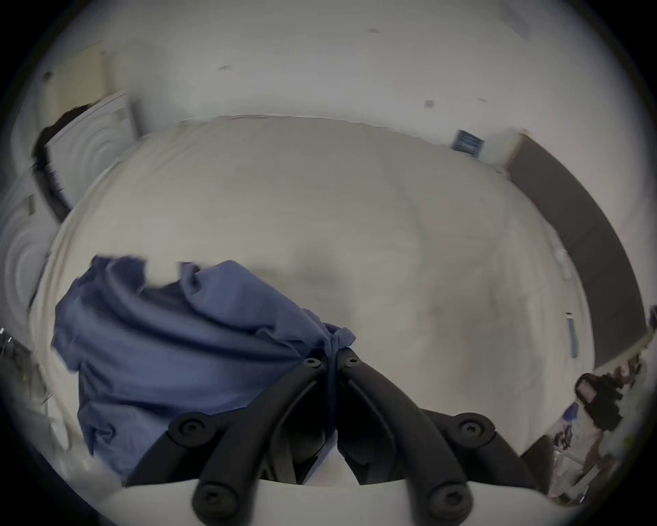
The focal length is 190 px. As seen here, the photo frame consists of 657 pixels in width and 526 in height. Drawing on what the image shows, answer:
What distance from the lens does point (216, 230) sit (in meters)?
0.27

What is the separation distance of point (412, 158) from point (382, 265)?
1.429 ft

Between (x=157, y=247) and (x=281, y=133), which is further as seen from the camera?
(x=281, y=133)

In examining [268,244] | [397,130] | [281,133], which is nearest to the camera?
[268,244]

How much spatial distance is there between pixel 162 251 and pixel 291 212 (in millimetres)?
223

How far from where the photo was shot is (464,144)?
761 millimetres

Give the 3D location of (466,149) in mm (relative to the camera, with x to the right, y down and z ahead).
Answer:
(761, -635, 779)

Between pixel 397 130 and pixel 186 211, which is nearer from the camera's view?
pixel 186 211

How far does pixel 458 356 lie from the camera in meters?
0.21

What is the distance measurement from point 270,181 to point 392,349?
0.35 metres

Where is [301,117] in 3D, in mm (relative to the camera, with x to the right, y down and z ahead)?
(-109, -592, 643)

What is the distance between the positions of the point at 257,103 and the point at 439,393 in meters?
1.15

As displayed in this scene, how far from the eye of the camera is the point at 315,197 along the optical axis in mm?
330

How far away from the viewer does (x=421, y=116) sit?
696mm

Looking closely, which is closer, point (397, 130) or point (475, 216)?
point (475, 216)

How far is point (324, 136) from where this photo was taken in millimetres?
510

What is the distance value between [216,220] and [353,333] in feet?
0.87

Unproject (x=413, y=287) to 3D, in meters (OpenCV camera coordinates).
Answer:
(0.119, 0.033, 0.255)

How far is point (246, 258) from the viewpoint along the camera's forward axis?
24.7 cm

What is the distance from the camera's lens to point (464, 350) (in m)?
0.21

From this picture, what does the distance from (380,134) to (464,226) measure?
0.48m

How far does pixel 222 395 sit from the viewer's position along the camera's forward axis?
0.14 meters

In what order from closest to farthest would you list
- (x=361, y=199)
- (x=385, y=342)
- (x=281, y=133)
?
1. (x=385, y=342)
2. (x=361, y=199)
3. (x=281, y=133)
